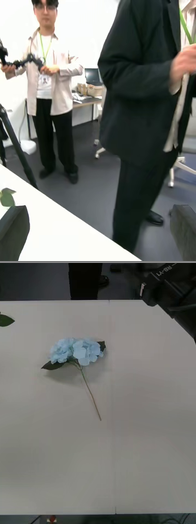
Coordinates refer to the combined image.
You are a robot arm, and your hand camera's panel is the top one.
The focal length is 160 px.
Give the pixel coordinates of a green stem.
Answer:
[186, 26]

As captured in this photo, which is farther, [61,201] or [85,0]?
[85,0]

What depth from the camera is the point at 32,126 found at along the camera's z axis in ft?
8.484

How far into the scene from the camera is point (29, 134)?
8.503ft

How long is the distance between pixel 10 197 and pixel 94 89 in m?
2.213

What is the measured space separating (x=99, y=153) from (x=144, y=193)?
5.485 feet

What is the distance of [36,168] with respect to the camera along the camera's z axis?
1.976 m

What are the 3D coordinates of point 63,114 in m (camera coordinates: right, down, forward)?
(-0.306, -0.156, 1.497)

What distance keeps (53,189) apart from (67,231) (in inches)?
50.14

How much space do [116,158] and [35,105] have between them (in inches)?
53.99

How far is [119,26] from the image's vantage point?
488 mm

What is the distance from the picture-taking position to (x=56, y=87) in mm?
1361

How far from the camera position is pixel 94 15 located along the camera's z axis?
2847mm

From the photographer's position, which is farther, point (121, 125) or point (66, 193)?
point (66, 193)

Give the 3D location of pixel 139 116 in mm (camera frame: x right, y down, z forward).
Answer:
(155, -52, 571)

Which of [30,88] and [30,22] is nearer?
[30,88]

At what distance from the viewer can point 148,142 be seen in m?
0.587

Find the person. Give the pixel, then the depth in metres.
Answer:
(139, 94), 0.481 metres

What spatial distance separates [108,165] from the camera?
2123 mm
